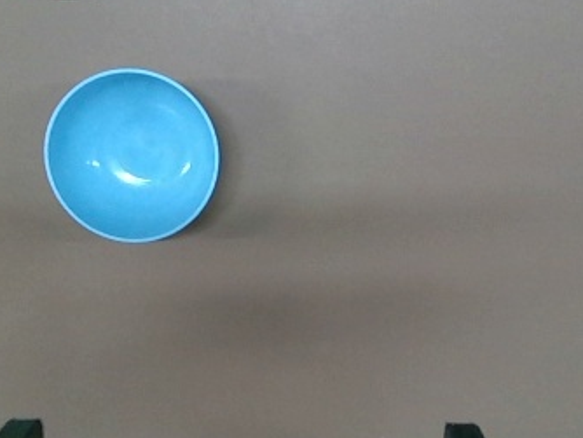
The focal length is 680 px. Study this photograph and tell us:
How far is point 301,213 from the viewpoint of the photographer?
579 mm

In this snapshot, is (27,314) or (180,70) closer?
(180,70)

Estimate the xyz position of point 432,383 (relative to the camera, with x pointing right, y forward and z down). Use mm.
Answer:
(125, 611, 145)

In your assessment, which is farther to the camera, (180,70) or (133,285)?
(133,285)

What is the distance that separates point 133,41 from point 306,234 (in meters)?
0.217

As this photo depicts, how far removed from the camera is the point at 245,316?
600 mm

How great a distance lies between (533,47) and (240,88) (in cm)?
24.2

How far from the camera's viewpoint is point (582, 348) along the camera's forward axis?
60.1cm

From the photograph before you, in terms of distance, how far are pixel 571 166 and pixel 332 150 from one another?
0.660ft

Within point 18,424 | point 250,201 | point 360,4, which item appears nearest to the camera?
point 18,424

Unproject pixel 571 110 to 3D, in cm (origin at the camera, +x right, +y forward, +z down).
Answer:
(23.2, 55.5, -9.0)

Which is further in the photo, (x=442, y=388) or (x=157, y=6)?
(x=442, y=388)

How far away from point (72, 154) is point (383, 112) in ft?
0.835

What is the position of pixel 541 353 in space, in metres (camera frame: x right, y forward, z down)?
(0.221, 0.602, 0.118)

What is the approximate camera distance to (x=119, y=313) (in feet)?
1.974

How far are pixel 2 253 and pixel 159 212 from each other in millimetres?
153

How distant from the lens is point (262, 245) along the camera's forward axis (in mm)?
586

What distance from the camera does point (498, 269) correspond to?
0.586 meters

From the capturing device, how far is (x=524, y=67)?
1.796 feet

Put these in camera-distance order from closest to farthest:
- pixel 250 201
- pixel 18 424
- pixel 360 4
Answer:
pixel 18 424, pixel 360 4, pixel 250 201

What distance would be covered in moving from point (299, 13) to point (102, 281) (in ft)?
0.939

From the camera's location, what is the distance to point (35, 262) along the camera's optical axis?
592 mm

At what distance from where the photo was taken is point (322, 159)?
1.863ft
